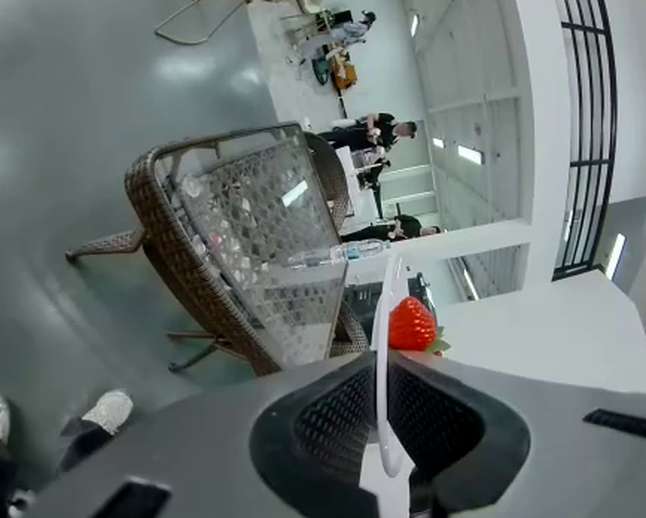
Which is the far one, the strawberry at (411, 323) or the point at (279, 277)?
the point at (279, 277)

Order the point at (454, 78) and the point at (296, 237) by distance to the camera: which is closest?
the point at (296, 237)

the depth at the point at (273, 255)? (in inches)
roughly 19.8 inches

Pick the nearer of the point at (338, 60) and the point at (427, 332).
the point at (427, 332)

